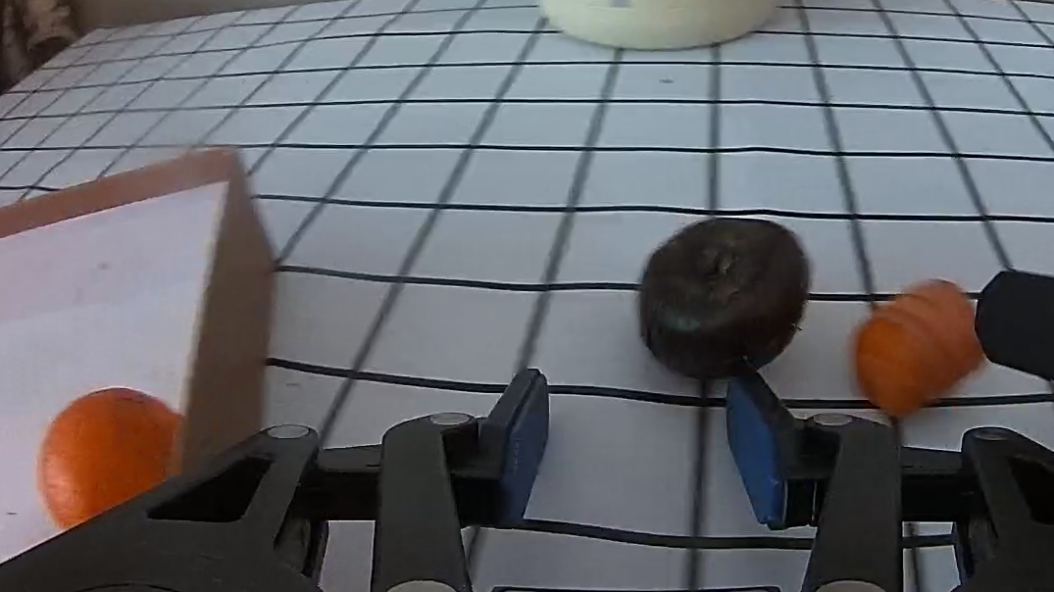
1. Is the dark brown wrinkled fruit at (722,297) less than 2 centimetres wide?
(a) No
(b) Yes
(a)
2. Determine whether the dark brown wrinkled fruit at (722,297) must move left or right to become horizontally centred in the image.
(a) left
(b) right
(a)
